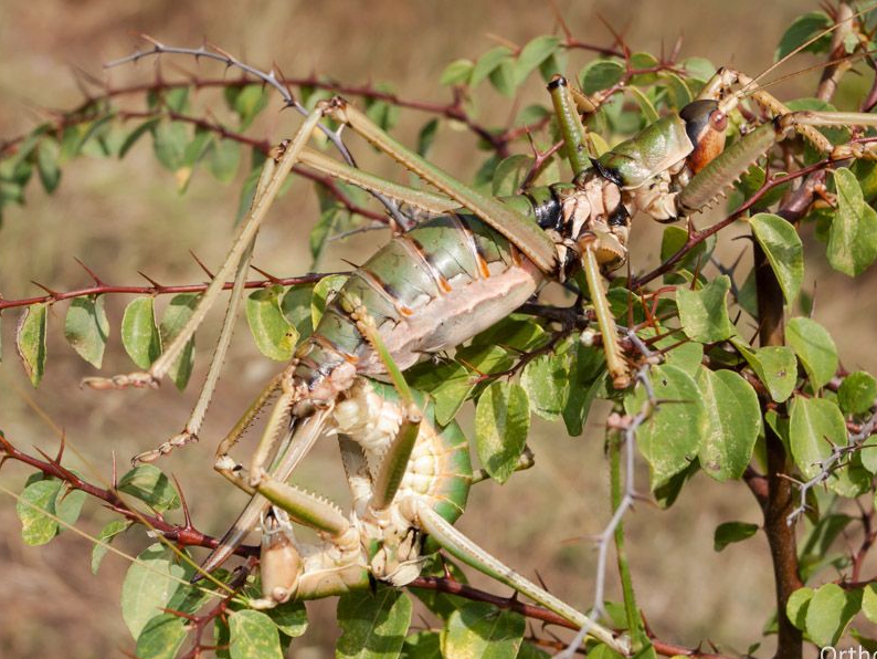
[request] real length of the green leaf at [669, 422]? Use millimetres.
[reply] Approx. 15 mm.
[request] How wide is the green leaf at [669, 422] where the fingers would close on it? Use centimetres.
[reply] Approx. 1.0 cm.
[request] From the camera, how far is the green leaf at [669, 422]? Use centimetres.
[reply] Approx. 17.1 cm.
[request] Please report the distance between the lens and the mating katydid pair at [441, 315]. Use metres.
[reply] Approx. 0.201 m.
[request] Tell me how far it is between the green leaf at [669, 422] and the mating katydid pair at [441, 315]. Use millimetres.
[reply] Approx. 45 mm.
